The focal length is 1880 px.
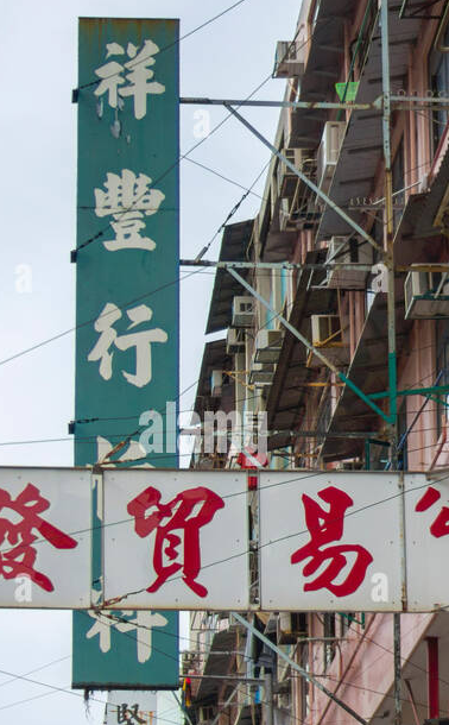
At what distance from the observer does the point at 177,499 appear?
12.2 meters

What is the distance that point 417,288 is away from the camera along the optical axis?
1637 centimetres

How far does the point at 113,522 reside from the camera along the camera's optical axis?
1211cm

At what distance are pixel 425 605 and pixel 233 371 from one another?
26.6 meters

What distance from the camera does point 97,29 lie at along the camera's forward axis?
18274 mm

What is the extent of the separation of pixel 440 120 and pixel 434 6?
105cm

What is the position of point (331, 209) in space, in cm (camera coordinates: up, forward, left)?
(156, 1954, -110)

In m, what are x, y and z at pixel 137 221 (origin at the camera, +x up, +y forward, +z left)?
(1.31, 17.70, 0.82)

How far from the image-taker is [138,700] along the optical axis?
47537mm

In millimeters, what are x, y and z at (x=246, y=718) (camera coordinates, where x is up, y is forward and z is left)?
(-6316, 33156, -393)

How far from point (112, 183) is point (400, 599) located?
7240 mm

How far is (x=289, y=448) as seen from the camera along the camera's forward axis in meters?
27.3

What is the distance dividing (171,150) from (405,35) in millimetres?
2598

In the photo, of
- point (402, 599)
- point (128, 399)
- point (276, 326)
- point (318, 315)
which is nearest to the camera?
point (402, 599)

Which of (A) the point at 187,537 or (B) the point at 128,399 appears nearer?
(A) the point at 187,537

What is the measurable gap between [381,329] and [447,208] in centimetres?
706

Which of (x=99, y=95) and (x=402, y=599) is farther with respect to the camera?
(x=99, y=95)

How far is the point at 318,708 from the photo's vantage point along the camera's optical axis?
902 inches

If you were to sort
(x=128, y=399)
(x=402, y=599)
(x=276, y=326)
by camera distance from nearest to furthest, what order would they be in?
(x=402, y=599) → (x=128, y=399) → (x=276, y=326)

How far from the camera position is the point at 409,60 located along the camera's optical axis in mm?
19034

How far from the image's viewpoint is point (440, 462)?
16.3 meters

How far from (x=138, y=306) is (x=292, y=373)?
22.9 feet

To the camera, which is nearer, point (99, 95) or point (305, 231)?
point (99, 95)
